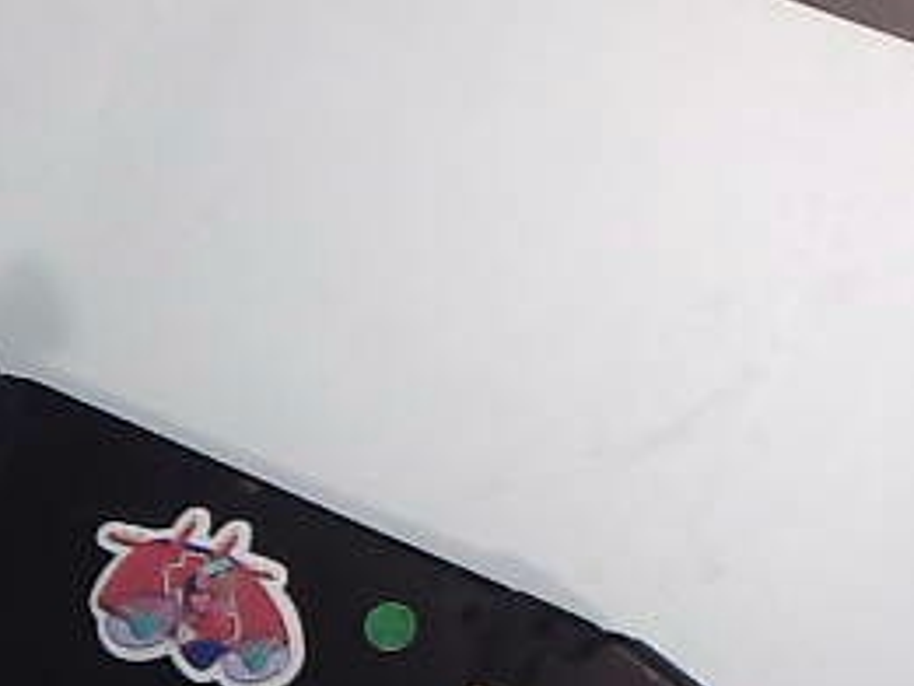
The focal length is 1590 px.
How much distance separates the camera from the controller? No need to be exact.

Approx. 0.31 m.

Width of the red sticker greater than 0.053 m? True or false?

False.

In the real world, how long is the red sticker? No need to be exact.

Approx. 0.04 m.

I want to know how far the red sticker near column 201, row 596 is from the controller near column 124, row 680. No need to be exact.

Approx. 0.02 m.

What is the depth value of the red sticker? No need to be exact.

Approx. 0.31 m.

